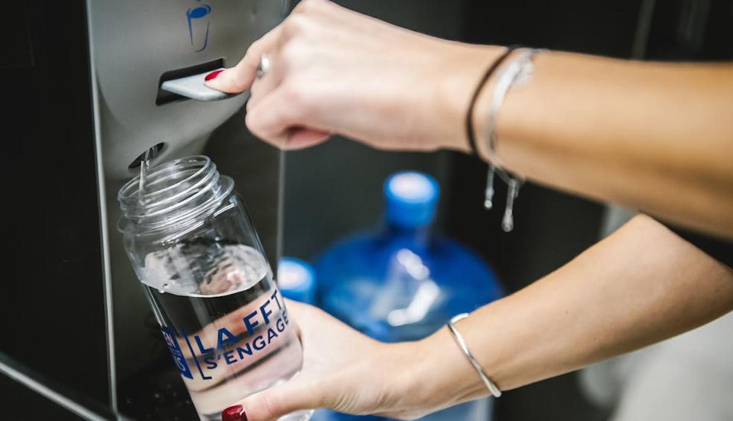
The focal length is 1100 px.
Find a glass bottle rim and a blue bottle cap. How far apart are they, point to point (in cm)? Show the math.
Glass bottle rim: pixel (173, 195), depth: about 61.5 cm
Blue bottle cap: pixel (410, 198), depth: about 103.4 cm
Gap in the image plane: about 15.0 cm
Depth gap = 103.4 - 61.5 = 41.9 cm
Distance = sqrt(gap in the image plane^2 + depth gap^2) = sqrt(15.0^2 + 41.9^2) = 44.5 cm
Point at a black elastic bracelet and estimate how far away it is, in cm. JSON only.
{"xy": [476, 97], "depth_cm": 52.8}
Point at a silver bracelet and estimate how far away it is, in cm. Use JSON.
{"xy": [498, 95], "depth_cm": 52.4}
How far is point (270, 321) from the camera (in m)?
0.64
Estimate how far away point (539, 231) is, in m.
1.16
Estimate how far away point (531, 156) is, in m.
0.53
